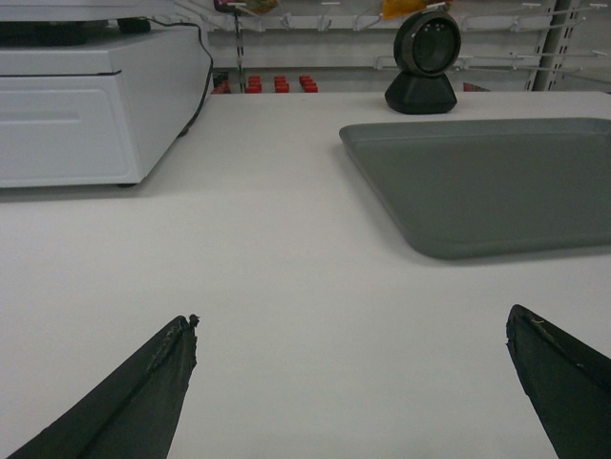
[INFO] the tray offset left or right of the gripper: 11.2 cm right
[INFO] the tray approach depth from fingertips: 20.3 cm
